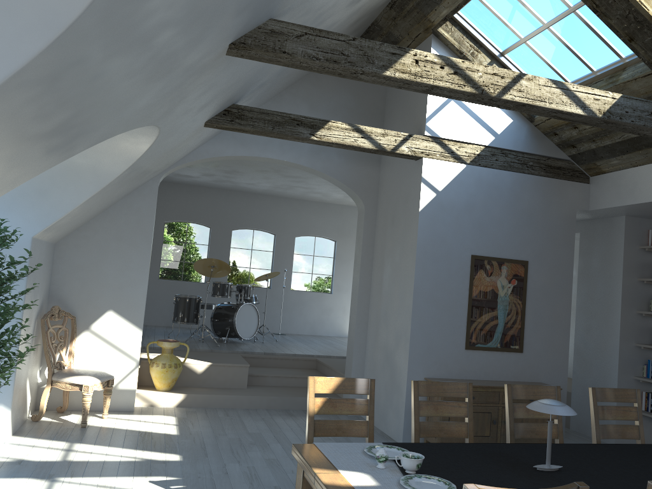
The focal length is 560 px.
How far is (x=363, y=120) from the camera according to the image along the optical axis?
7.36 meters

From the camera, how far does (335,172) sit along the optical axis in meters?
7.22

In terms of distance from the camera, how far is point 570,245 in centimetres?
667

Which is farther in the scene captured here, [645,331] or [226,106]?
[645,331]

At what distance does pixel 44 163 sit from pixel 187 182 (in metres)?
8.19

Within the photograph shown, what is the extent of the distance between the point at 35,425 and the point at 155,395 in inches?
56.4

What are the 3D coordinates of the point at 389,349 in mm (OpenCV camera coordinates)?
(731, 1217, 6519)

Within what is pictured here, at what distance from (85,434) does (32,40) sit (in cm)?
435

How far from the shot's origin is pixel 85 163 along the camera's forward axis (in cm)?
502

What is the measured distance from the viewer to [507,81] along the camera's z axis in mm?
4222

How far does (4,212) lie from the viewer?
16.6 ft

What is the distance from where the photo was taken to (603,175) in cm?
660

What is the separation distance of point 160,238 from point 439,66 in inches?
340

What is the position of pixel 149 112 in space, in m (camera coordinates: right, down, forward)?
(-1.21, -0.91, 3.87)

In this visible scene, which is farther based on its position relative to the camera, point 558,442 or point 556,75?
point 556,75

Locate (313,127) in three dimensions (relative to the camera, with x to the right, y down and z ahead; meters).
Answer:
(-0.13, -1.22, 5.85)

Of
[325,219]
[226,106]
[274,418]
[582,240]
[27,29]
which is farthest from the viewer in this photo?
[325,219]

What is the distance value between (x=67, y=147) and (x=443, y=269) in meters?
4.08

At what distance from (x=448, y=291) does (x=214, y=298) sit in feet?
22.1

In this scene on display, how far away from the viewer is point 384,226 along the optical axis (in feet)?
23.2

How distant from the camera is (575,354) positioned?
7476mm

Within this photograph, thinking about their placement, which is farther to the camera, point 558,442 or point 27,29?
point 558,442

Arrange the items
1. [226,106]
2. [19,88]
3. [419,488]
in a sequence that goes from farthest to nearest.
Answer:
[226,106] > [419,488] > [19,88]
